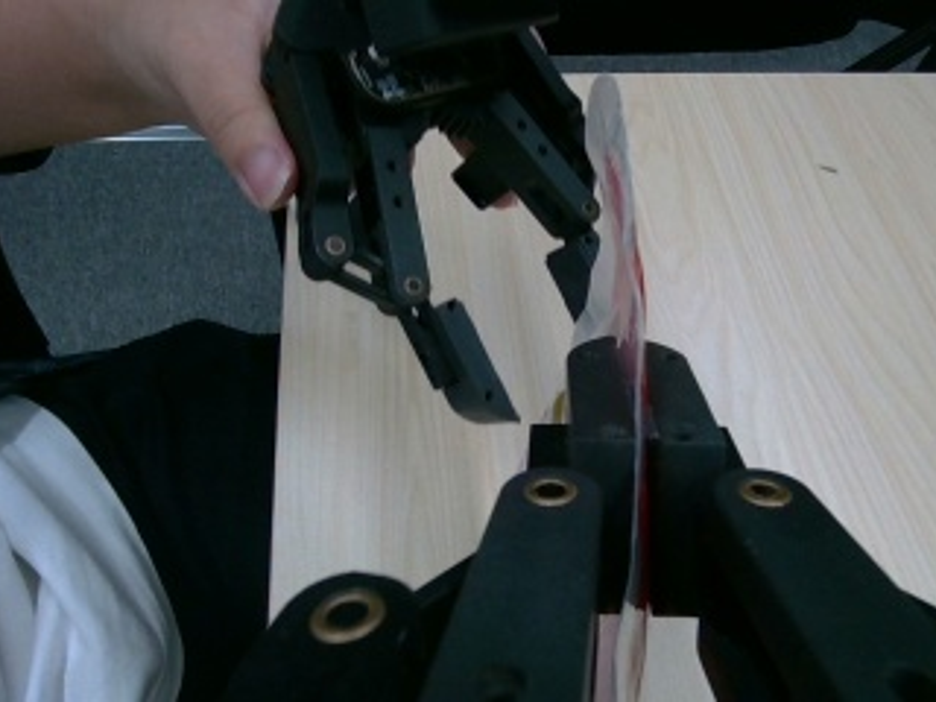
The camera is 316 mm above the table.
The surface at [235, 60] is 191 mm above the table.
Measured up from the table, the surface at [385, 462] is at 0 mm.
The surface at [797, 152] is 0 mm above the table.
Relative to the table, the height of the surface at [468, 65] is 192 mm.
